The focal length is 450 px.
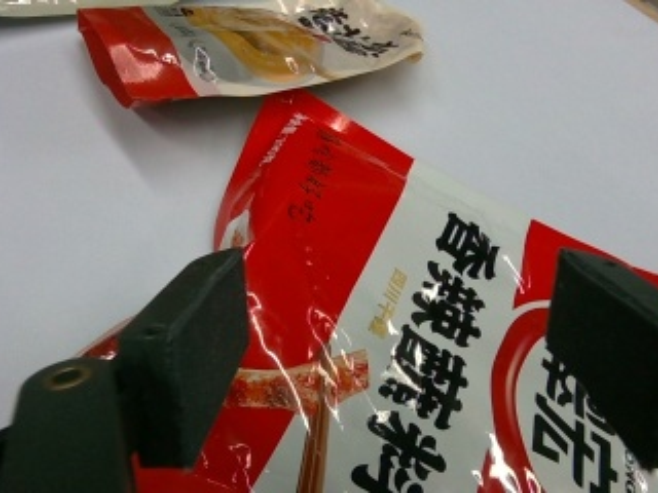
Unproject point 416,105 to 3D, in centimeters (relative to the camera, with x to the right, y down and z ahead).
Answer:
(4.4, -7.1, 22.2)

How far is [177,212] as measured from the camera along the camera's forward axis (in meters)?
0.164

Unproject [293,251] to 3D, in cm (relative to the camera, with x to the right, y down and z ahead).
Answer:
(-1.0, 0.2, 13.6)

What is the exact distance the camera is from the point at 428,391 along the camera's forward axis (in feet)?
0.442

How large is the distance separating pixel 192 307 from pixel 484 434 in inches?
4.01

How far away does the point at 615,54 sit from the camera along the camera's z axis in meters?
0.295

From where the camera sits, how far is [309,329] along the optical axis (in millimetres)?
127

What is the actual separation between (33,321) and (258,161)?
0.085m

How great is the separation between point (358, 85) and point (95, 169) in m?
0.125

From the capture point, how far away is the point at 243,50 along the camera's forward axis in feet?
0.582

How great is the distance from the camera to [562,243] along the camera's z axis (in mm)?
187

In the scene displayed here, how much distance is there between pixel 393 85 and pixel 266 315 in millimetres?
155

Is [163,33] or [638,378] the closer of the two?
[638,378]

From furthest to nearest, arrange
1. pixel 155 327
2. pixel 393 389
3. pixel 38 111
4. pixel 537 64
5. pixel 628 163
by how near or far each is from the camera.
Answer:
1. pixel 537 64
2. pixel 628 163
3. pixel 38 111
4. pixel 393 389
5. pixel 155 327

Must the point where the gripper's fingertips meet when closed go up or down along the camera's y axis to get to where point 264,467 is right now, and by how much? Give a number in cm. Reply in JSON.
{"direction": "down", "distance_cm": 4.7}

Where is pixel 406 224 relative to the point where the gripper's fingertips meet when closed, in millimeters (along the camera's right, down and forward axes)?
(11, -14, 50)

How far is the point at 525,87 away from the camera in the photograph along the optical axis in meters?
0.250

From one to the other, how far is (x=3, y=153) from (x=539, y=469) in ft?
0.677

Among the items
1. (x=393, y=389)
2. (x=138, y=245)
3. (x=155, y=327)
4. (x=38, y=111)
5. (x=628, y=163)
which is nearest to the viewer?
(x=155, y=327)

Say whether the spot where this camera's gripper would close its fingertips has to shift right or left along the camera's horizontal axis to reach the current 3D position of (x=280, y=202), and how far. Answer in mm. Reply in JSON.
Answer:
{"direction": "left", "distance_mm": 32}

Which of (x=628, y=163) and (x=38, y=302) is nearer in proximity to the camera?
(x=38, y=302)

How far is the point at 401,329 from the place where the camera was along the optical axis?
14.2 centimetres

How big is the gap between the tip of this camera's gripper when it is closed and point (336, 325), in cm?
3.0

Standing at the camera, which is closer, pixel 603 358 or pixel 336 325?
pixel 603 358

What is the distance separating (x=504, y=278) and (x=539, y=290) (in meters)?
0.016

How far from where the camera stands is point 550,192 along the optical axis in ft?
0.675

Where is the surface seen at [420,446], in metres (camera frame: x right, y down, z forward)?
(0.026, 0.057, 0.125)
